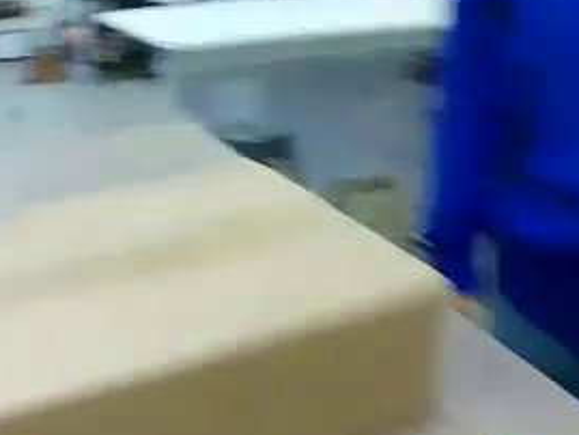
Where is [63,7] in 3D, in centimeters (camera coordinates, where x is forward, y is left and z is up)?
(573.9, 174.4, 165.2)

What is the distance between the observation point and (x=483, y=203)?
0.66m

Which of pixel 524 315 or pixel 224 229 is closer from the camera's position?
pixel 224 229

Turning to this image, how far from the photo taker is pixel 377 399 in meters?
0.45

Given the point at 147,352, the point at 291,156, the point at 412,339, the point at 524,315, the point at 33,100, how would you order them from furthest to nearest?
the point at 33,100 > the point at 291,156 > the point at 524,315 > the point at 412,339 > the point at 147,352

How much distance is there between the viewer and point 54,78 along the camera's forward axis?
510.8cm

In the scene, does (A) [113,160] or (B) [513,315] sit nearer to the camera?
(B) [513,315]

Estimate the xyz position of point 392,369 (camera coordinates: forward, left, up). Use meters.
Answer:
(0.444, -0.061, -0.088)

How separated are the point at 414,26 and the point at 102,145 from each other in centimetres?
115.7

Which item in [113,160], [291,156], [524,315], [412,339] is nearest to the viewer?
[412,339]

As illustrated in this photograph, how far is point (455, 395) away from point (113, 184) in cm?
50.7

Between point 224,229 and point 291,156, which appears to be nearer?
point 224,229

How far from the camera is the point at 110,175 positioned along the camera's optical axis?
89.9 centimetres

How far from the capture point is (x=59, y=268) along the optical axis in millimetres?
453

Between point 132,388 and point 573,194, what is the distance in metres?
0.37

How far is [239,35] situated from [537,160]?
1.25 meters

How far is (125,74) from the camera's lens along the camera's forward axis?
16.792ft

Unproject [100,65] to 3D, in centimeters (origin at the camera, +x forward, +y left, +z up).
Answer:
(515.1, 128.8, 104.9)

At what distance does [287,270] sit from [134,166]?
51.4 cm

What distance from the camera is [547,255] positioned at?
24.16 inches

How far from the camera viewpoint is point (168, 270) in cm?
45.0

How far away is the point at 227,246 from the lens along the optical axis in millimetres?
478

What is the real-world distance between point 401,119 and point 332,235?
361.7cm
